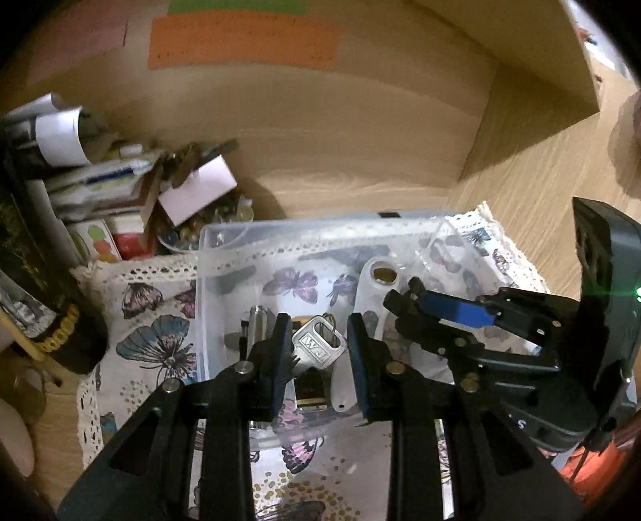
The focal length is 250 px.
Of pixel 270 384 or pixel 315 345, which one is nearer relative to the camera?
pixel 270 384

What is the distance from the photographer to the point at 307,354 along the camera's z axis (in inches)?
4.54

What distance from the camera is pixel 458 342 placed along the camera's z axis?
11.5 centimetres

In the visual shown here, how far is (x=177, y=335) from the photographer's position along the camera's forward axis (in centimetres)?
17.5

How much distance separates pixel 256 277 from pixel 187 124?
0.607 ft

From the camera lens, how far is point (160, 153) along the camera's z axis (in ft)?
0.570

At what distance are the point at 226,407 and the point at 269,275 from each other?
196 mm

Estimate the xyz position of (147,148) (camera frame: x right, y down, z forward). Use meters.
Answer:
(-0.166, -0.106, 0.175)

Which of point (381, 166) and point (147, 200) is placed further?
point (381, 166)

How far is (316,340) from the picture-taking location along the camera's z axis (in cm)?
11.8

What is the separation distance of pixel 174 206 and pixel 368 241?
0.766 feet

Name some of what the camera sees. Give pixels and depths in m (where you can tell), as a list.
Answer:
- brass disc [383,275]: 0.229 m
- silver key [317,347]: 0.117 m
- butterfly-print cloth [148,333]: 0.165 m
- white carton [196,188]: 0.197 m
- clear plastic box [224,237]

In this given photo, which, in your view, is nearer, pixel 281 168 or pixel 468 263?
pixel 468 263

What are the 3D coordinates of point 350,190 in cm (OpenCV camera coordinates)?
(4.6, -10.4, 36.3)

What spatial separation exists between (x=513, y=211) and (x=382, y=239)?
0.261 metres

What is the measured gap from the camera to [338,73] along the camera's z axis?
22.9 centimetres

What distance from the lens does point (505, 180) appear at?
0.332 m

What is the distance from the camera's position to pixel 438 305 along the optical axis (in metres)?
0.164
